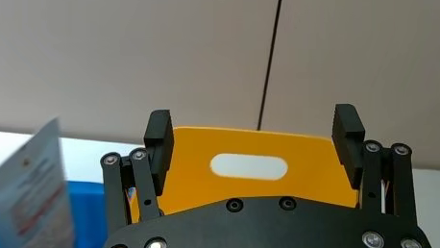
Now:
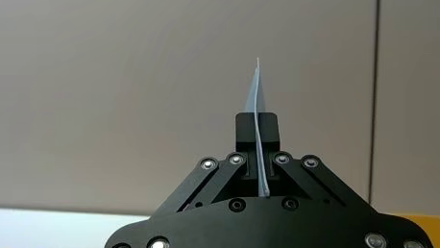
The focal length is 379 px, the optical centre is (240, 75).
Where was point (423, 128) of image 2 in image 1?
[330, 44]
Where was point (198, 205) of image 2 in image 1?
on the gripper
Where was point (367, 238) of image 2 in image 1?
on the gripper
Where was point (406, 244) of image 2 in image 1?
on the gripper
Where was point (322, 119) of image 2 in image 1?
[226, 21]
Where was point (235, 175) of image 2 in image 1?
on the gripper
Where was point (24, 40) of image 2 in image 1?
out of view
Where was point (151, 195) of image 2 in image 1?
[16, 94]
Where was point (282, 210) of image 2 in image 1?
on the gripper
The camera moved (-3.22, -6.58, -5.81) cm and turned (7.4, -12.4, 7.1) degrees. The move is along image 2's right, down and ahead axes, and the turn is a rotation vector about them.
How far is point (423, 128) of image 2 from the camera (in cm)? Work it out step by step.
Match in image 1: (330, 44)
Lens distortion: small
Corrected for the turn = (330, 44) rotated by (-7.4, 12.4, -7.1) degrees = (420, 76)
Shift in y = 76 - 128 = -52 px
Pixels from centre = 76 - 75 = 1 px
Depth = (focal length × move down - pixels from centre × move ahead) / shift = (379 × (-6.58) - 1 × (-5.81)) / (-52) = (-2493.82 - (-5.81)) / (-52) = -2488.01 / (-52) = 47.8 cm
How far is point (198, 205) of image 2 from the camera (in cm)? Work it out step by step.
Match in image 1: it moves with the camera, so can't triangulate
Estimated depth ≈ 13.5 cm
